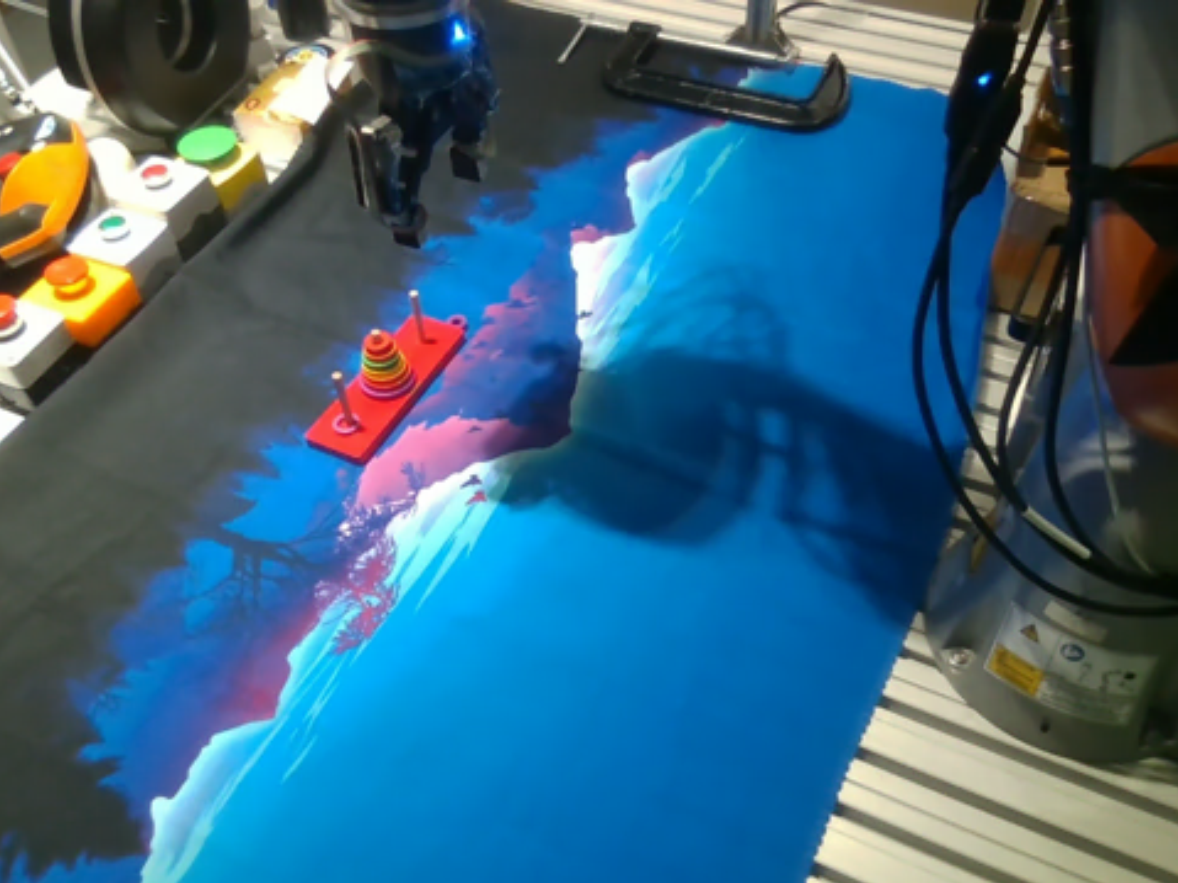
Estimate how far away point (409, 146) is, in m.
0.773
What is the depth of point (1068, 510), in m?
0.677
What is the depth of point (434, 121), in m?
0.766
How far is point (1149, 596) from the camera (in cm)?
66.4
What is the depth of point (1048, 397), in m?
0.709
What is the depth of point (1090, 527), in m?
0.669
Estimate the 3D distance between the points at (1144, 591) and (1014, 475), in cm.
10.1
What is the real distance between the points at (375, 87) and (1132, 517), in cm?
54.0
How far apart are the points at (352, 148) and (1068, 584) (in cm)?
52.9
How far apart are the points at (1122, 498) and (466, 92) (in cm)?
53.1
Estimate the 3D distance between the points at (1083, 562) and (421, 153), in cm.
49.7
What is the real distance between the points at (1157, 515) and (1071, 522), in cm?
4.6
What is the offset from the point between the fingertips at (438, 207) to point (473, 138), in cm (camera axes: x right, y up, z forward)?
2.6, 5.0, -0.4
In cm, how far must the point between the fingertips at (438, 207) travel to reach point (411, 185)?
6.7
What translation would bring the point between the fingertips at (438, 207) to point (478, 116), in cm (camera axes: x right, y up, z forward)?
3.1, 6.4, -1.5
